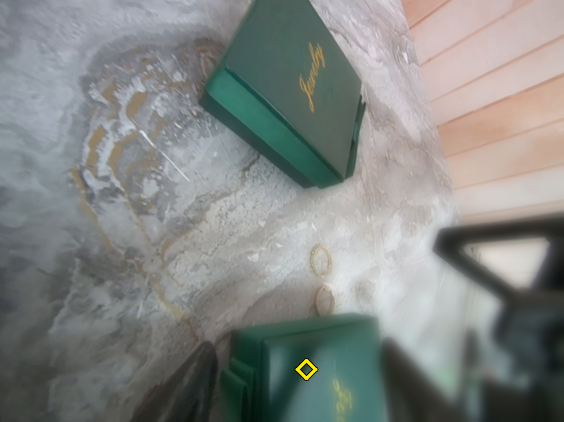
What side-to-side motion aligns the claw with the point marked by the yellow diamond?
Right 0.3cm.
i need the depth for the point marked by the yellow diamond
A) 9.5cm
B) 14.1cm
A)
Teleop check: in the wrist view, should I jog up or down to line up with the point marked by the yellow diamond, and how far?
Down 0.7cm.
